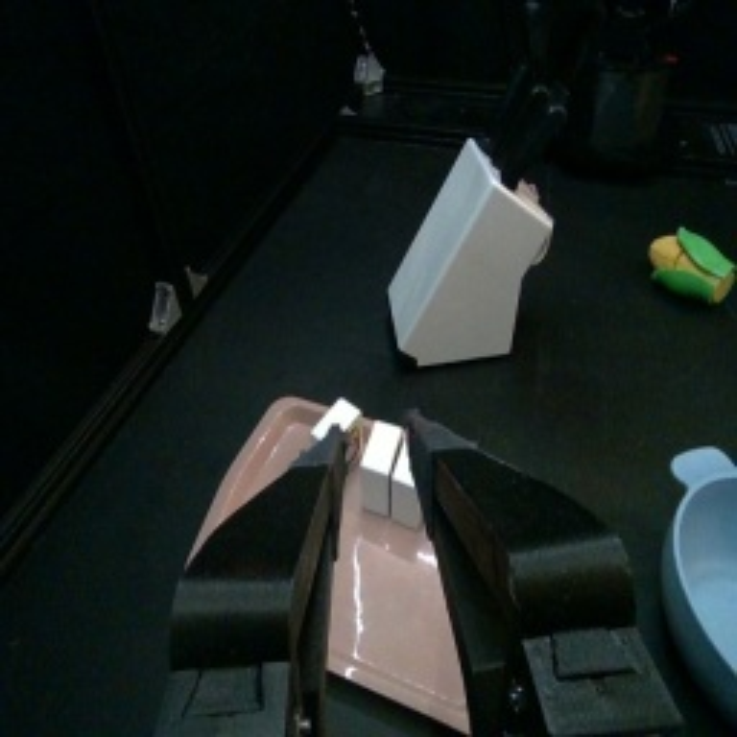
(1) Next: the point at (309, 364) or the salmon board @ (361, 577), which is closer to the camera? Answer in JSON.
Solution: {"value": "salmon board @ (361, 577)"}
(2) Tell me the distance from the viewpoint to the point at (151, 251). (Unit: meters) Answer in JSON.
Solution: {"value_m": 0.458}
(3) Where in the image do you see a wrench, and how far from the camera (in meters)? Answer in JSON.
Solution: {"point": null, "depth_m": null}
